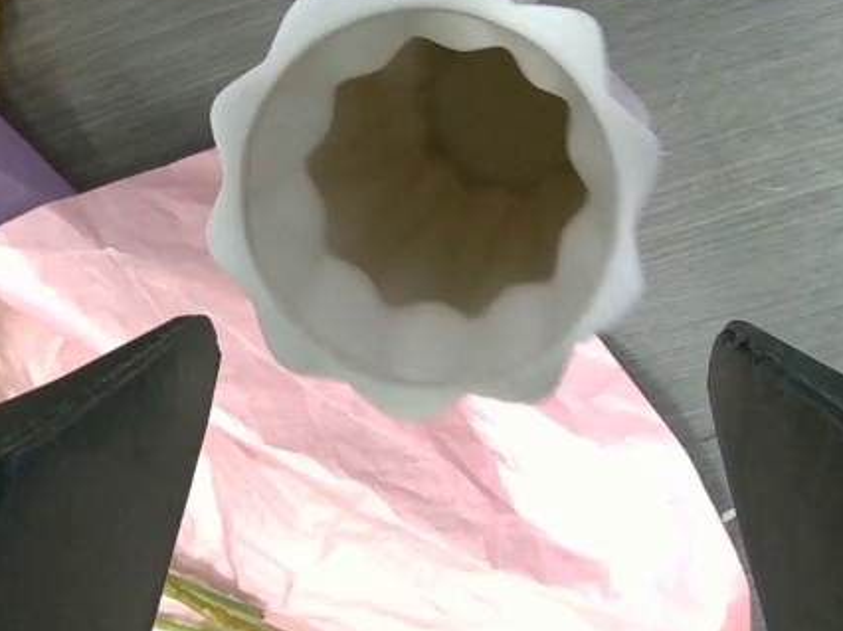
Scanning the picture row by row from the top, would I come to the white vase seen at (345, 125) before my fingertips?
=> Yes.
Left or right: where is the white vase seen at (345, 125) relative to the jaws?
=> Left.
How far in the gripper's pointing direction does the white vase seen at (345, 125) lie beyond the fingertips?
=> 0.028 m.
